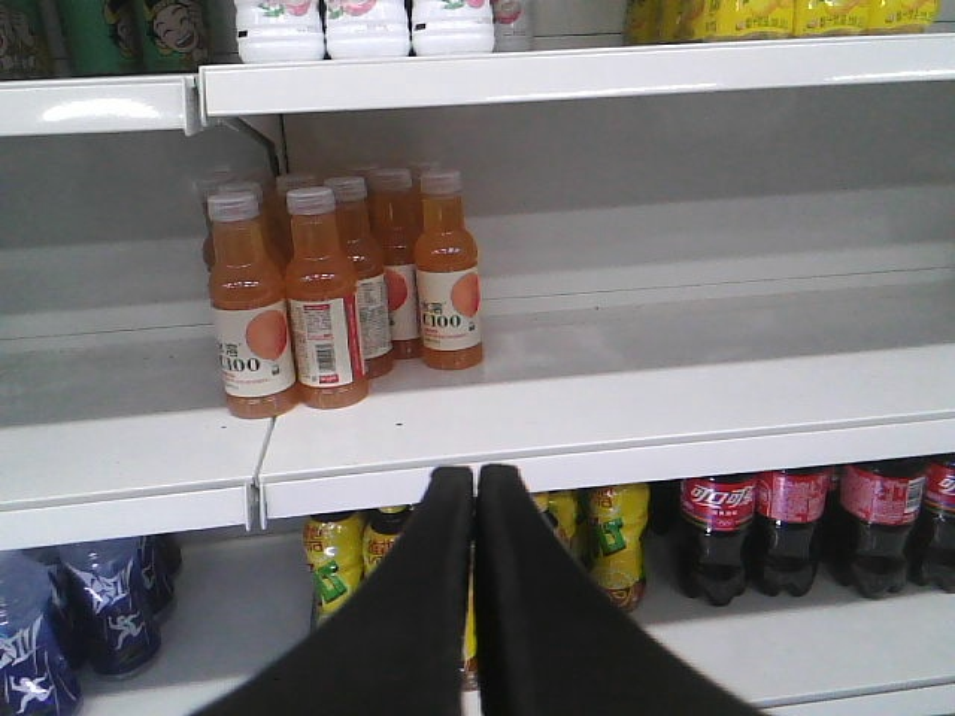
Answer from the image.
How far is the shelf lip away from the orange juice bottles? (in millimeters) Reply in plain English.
The actual distance between the shelf lip and the orange juice bottles is close to 263 mm.
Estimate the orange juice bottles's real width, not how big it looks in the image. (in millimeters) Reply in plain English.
For the orange juice bottles, the width is 59 mm.
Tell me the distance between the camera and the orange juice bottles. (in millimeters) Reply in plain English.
Measured from the camera, the orange juice bottles are 650 mm away.
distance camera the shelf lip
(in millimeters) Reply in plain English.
The shelf lip lies at roughly 601 mm from the camera.
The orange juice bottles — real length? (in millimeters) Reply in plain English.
From one end to the other, the orange juice bottles are roughly 199 mm.
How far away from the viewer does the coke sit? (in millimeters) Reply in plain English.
The photo places the coke at a depth of 798 mm.
